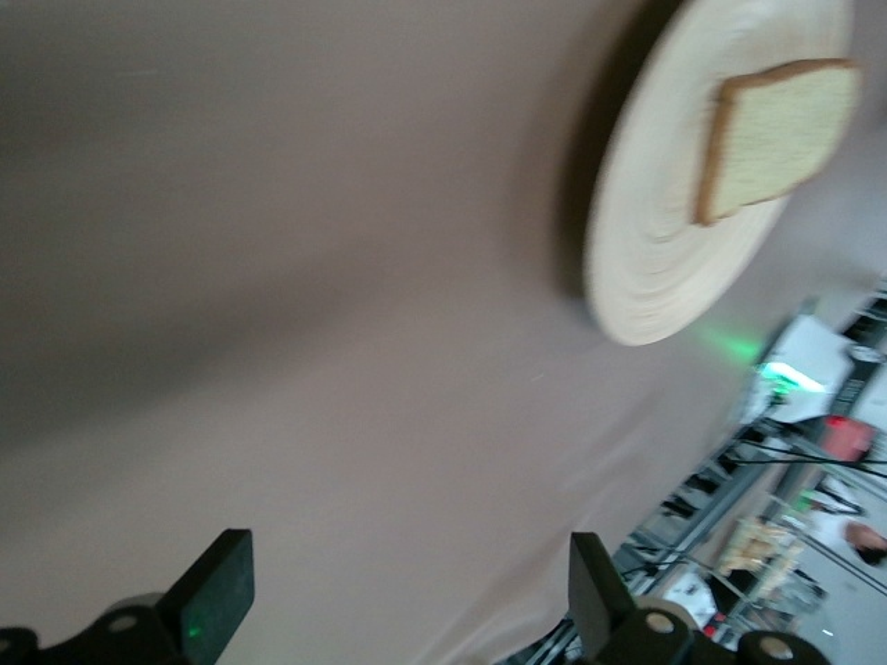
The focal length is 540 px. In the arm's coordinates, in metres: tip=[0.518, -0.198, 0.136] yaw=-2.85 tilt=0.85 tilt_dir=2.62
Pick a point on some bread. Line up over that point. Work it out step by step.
Bread: at (780, 123)
Going straight down, the gripper lands at: (241, 331)
Gap right in the picture ≈ 0.422 m
Gap up in the picture ≈ 0.021 m
Picture right, in the arm's axes = (cos(yaw), sin(yaw)) = (cos(-2.85), sin(-2.85)) = (-0.958, -0.287)
Picture up, in the arm's axes = (-sin(yaw), cos(yaw)) = (0.287, -0.958)
Move = gap right × picture right + gap up × picture up = 0.422 × (-0.958, -0.287) + 0.021 × (0.287, -0.958) = (-0.398, -0.141) m
New position = tip + move = (0.518, -0.198) + (-0.398, -0.141) = (0.120, -0.339) m
Length of the move = √((-0.398)² + (-0.141)²) = 0.422 m
Already lined up (within 0.02 m)? 0.422 ≥ 0.02, so no
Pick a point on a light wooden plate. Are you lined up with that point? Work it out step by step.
Light wooden plate: at (657, 266)
Going straight down, the gripper lands at: (241, 331)
Gap right in the picture ≈ 0.330 m
Gap up in the picture ≈ -0.083 m, after correcting for the viewing angle (in raw pixels, the point is above the landing spot)
Picture right, in the arm's axes = (cos(yaw), sin(yaw)) = (cos(-2.85), sin(-2.85)) = (-0.958, -0.287)
Picture up, in the arm's axes = (-sin(yaw), cos(yaw)) = (0.287, -0.958)
Move = gap right × picture right + gap up × picture up = 0.330 × (-0.958, -0.287) + (-0.083) × (0.287, -0.958) = (-0.340, -0.015) m
New position = tip + move = (0.518, -0.198) + (-0.340, -0.015) = (0.178, -0.213) m
Length of the move = √((-0.340)² + (-0.015)²) = 0.340 m
Lined up (within 0.02 m)? 0.340 ≥ 0.02, so no
